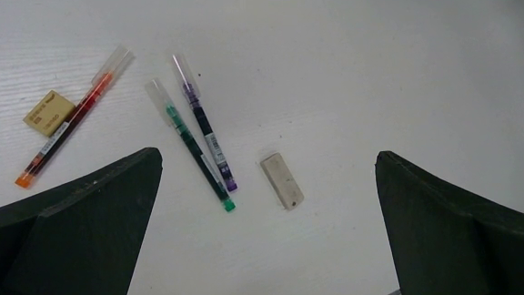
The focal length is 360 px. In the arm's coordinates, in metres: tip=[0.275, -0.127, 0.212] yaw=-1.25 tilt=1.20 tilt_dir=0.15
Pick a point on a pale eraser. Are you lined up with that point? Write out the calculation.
Pale eraser: at (277, 173)
Where the gripper would land if lowered straight down: (184, 188)
Gap right in the image ≈ 0.087 m
Gap up in the image ≈ 0.018 m
Image right, in the arm's axes = (cos(yaw), sin(yaw)) = (cos(-1.25), sin(-1.25)) = (0.315, -0.949)
Image up, in the arm's axes = (-sin(yaw), cos(yaw)) = (0.949, 0.315)
Move = gap right · image right + gap up · image up = 0.087 · (0.315, -0.949) + 0.018 · (0.949, 0.315) = (0.044, -0.077) m
Goal = tip + move = (0.275, -0.127) + (0.044, -0.077) = (0.319, -0.204) m
Length of the move = √(0.044² + (-0.077)²) = 0.089 m
Lined up (within 0.02 m)? 0.089 ≥ 0.02, so no
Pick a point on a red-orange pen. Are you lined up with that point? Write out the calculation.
Red-orange pen: at (120, 59)
Where the gripper would land if lowered straight down: (184, 188)
Gap right in the image ≈ -0.068 m
Gap up in the image ≈ 0.113 m
Image right, in the arm's axes = (cos(yaw), sin(yaw)) = (cos(-1.25), sin(-1.25)) = (0.315, -0.949)
Image up, in the arm's axes = (-sin(yaw), cos(yaw)) = (0.949, 0.315)
Move = gap right · image right + gap up · image up = -0.068 · (0.315, -0.949) + 0.113 · (0.949, 0.315) = (0.086, 0.100) m
Goal = tip + move = (0.275, -0.127) + (0.086, 0.100) = (0.361, -0.027) m
Length of the move = √(0.086² + 0.100²) = 0.132 m
Lined up (within 0.02 m)? 0.132 ≥ 0.02, so no
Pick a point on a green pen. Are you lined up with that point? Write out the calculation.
Green pen: at (156, 91)
Where the gripper would land if lowered straight down: (184, 188)
Gap right in the image ≈ -0.033 m
Gap up in the image ≈ 0.088 m
Image right, in the arm's axes = (cos(yaw), sin(yaw)) = (cos(-1.25), sin(-1.25)) = (0.315, -0.949)
Image up, in the arm's axes = (-sin(yaw), cos(yaw)) = (0.949, 0.315)
Move = gap right · image right + gap up · image up = -0.033 · (0.315, -0.949) + 0.088 · (0.949, 0.315) = (0.073, 0.059) m
Goal = tip + move = (0.275, -0.127) + (0.073, 0.059) = (0.348, -0.068) m
Length of the move = √(0.073² + 0.059²) = 0.094 m
Lined up (within 0.02 m)? 0.094 ≥ 0.02, so no
